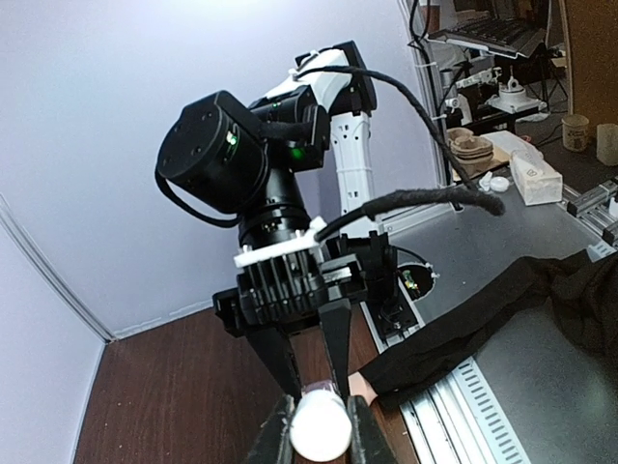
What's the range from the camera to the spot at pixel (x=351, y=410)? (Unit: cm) 8.1 cm.
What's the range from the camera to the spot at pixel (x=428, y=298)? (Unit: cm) 55.0 cm.
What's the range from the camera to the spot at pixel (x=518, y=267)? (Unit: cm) 44.9 cm.
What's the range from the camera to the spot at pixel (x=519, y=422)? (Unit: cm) 32.7 cm.
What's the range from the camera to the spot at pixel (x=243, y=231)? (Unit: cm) 23.7 cm.
